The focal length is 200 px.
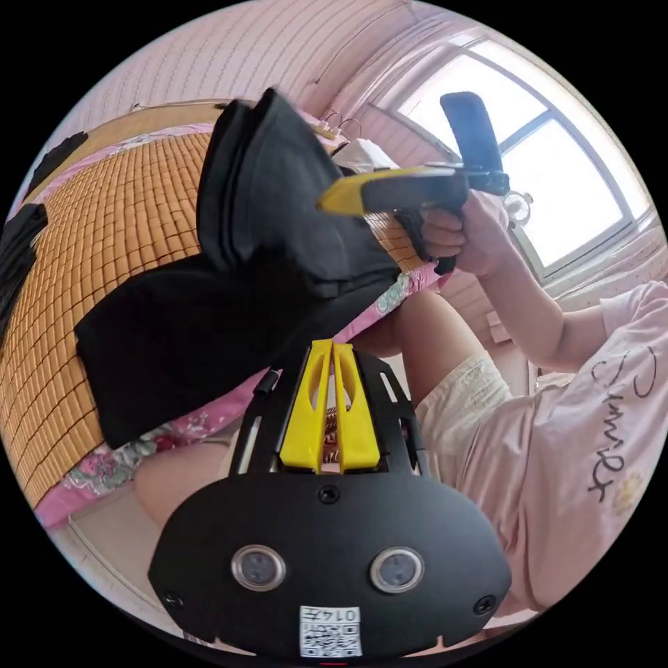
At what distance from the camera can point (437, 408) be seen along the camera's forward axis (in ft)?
0.979

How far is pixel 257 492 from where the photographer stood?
0.044m

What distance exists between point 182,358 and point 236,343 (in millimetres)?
73

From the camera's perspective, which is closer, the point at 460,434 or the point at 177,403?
the point at 177,403

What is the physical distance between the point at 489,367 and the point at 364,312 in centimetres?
27.8

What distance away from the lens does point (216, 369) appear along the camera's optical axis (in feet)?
0.712

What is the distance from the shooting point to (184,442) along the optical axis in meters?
0.186

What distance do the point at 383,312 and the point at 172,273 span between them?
420 mm

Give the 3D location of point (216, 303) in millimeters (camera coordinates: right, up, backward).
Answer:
(-158, 50, -229)

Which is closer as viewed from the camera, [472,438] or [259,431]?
[259,431]

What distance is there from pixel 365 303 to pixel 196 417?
338 millimetres

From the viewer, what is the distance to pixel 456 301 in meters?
1.564

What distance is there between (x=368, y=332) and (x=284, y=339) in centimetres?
34.1

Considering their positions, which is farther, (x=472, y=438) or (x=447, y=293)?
(x=447, y=293)

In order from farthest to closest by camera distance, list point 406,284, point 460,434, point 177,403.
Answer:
point 406,284, point 460,434, point 177,403

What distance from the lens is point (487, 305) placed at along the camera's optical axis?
4.347 feet

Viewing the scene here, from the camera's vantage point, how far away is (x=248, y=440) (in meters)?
0.064

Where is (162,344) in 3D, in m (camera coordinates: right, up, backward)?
(-0.211, -0.005, -0.182)

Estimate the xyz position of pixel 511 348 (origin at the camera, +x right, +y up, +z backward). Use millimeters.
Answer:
(1335, -64, -1134)

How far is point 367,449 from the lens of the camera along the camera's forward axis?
6.3 centimetres

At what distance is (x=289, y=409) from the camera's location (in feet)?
0.250

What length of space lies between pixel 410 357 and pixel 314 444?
1.349 ft

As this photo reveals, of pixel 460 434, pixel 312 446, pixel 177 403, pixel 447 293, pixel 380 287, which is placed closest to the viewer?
pixel 312 446
